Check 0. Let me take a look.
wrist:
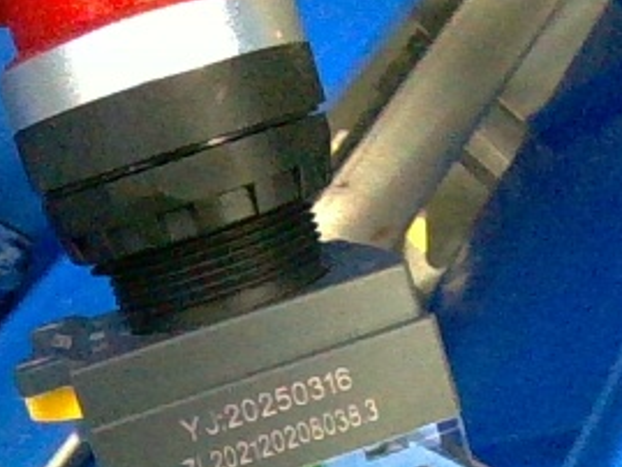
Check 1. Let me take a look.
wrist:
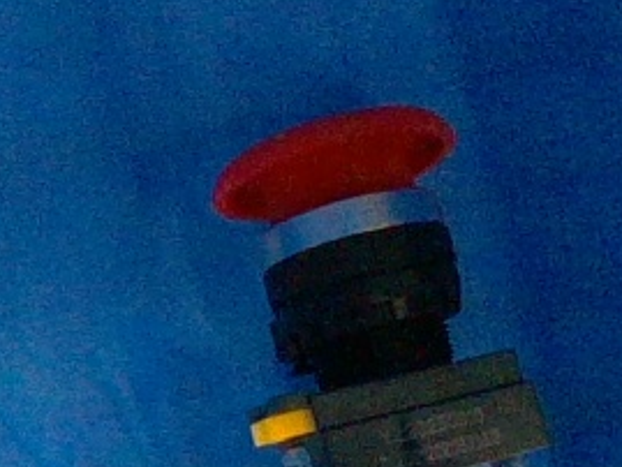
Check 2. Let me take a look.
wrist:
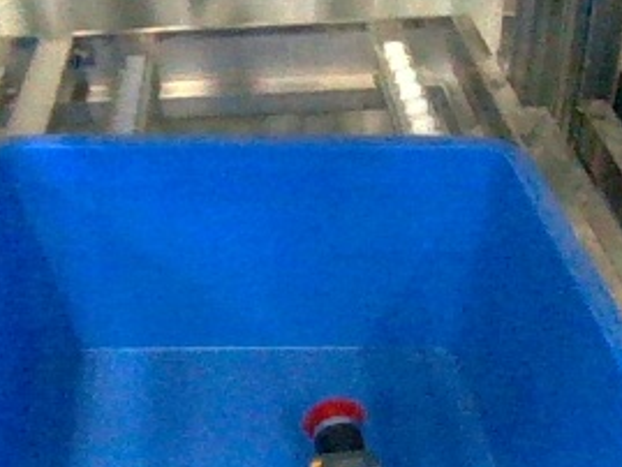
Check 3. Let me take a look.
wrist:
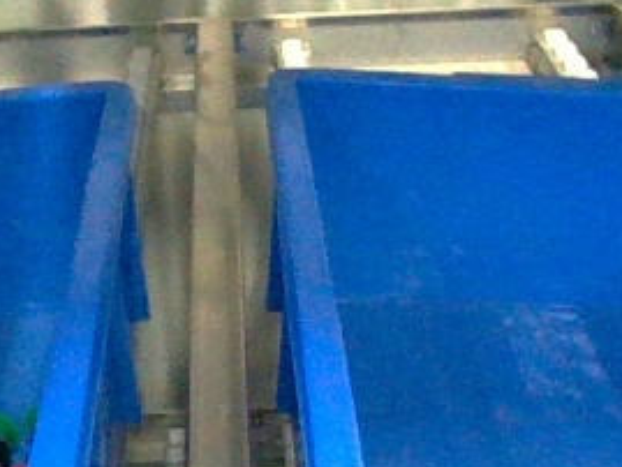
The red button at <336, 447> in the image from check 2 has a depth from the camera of 56 cm.
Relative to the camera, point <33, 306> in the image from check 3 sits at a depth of 67 cm.
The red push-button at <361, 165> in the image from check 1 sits 15 cm from the camera.
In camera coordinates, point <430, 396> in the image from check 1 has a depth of 14 cm.
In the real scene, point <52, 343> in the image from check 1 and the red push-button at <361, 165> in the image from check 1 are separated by 7 cm, point to point.
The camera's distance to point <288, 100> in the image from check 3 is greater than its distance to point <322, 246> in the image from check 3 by 13 cm.
